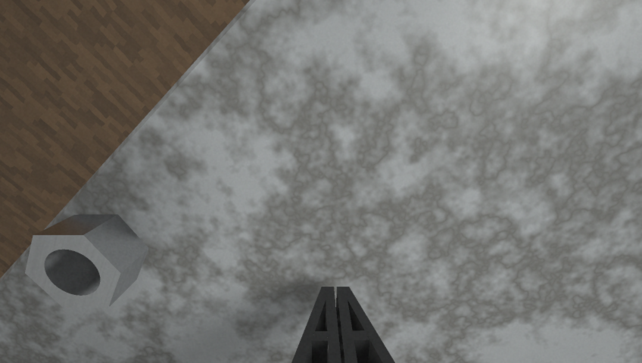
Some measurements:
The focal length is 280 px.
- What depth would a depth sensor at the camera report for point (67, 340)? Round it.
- Roughly 0.14 m
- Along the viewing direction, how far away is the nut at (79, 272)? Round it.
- Roughly 0.11 m
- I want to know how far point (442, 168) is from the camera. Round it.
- Roughly 0.10 m
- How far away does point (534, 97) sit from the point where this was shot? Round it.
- Roughly 0.09 m
